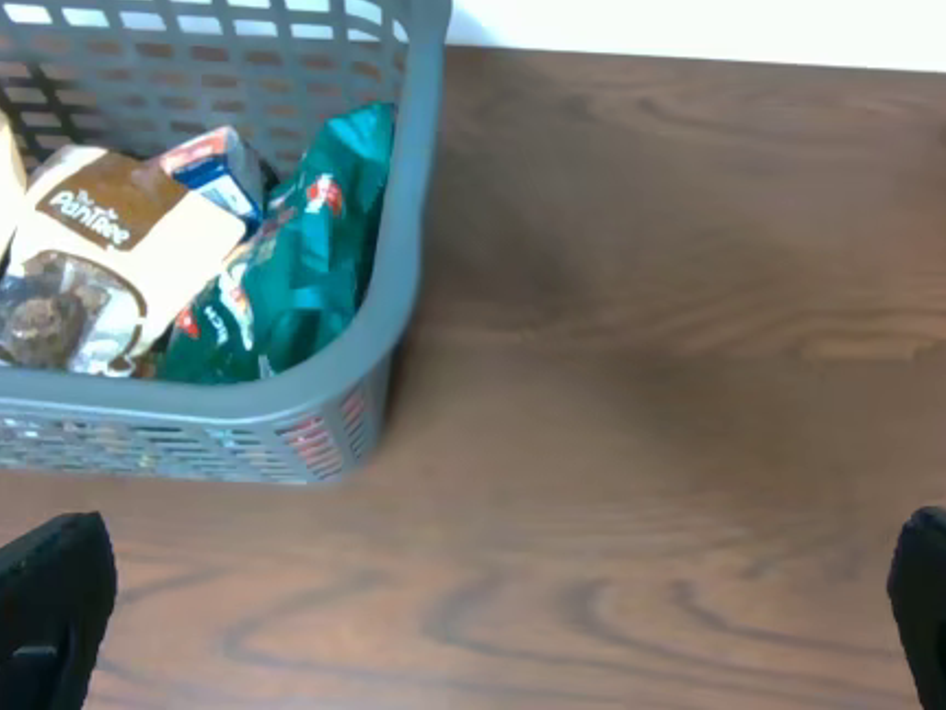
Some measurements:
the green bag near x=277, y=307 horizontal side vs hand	left
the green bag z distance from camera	388 mm
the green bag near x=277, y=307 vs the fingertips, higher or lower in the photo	higher
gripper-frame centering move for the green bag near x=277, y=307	left: 130 mm, down: 88 mm
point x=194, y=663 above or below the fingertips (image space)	below
